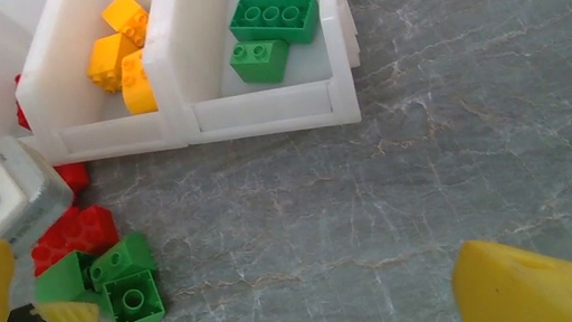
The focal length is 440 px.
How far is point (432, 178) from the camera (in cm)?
25.2
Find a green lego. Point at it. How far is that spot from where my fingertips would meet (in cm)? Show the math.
Where the fingertips would meet: at (235, 261), depth ~ 9.3 cm
Green lego: at (133, 295), depth ~ 27.9 cm
Ahead = object depth - fingertip depth = 27.9 - 9.3 = 18.6 cm
Right of the fingertips ~ -6.5 cm
Down from the fingertips ~ 9.2 cm
Total distance = sqrt(ahead**2 + right**2 + down**2) = sqrt(18.6**2 + (-6.5)**2 + 9.2**2) = 21.7 cm
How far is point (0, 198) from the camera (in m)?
0.182
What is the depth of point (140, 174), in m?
0.349
